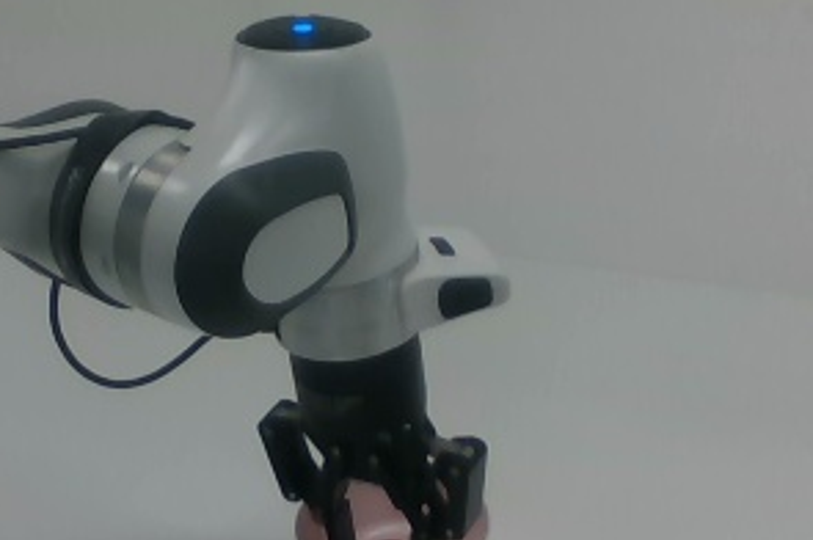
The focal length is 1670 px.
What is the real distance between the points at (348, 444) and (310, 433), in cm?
2.6
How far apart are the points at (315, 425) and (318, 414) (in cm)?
0.9
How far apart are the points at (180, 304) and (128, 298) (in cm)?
4.7
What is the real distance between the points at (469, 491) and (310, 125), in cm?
25.4
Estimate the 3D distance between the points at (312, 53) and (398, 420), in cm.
22.6
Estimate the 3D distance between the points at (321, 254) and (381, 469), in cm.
18.6
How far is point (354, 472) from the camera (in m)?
0.98
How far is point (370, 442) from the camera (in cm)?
96.1
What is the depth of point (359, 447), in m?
0.97
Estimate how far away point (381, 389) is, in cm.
91.8
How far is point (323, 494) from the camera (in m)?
1.00
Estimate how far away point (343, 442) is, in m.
0.97
